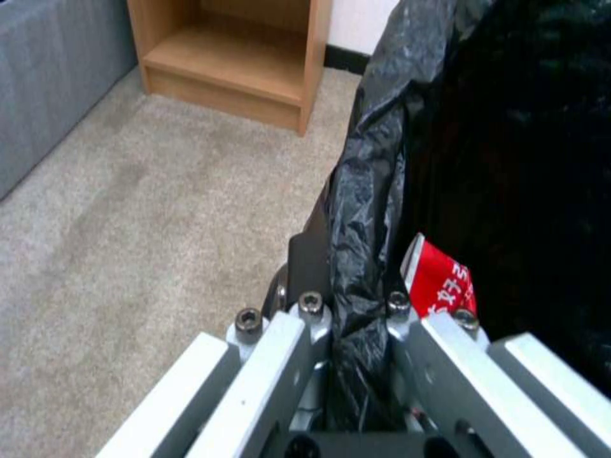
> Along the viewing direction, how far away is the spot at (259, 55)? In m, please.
0.761 metres
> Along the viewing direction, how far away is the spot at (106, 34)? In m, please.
0.677 metres
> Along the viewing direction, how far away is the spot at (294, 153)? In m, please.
0.671 metres
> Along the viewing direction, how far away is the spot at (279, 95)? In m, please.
0.673 metres
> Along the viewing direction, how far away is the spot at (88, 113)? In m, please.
0.662 metres
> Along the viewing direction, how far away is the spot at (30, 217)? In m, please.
0.498 metres
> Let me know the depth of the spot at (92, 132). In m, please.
0.632 metres
